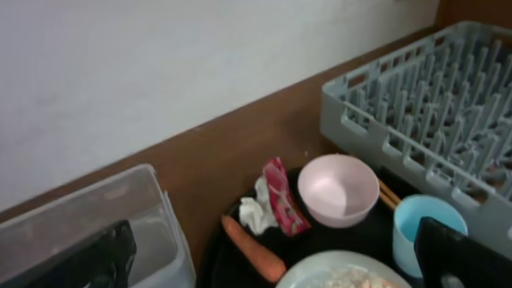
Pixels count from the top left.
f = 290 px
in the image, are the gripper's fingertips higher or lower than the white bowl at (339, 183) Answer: lower
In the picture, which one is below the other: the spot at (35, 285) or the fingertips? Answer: the spot at (35, 285)
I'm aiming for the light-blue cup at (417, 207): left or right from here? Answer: right
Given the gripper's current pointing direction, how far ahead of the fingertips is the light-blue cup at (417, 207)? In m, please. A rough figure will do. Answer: 0.22 meters
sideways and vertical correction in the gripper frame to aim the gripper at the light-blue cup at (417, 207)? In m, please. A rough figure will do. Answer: right: 0.18 meters / down: 0.17 meters
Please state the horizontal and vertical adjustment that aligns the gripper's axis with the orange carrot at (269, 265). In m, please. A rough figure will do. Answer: left: 0.01 meters / down: 0.25 meters
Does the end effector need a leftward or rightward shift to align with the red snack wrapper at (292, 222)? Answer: right
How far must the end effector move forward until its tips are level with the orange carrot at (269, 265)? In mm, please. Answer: 191 millimeters
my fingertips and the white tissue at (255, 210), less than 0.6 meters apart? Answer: yes
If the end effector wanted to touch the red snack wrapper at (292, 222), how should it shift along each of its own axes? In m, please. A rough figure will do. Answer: right: 0.02 meters / down: 0.24 meters / forward: 0.26 meters
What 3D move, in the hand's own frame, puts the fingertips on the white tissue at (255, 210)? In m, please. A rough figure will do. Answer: left: 0.03 meters / down: 0.23 meters / forward: 0.28 meters
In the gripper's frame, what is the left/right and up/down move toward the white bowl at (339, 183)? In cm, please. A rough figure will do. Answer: right: 11 centimeters / down: 22 centimeters
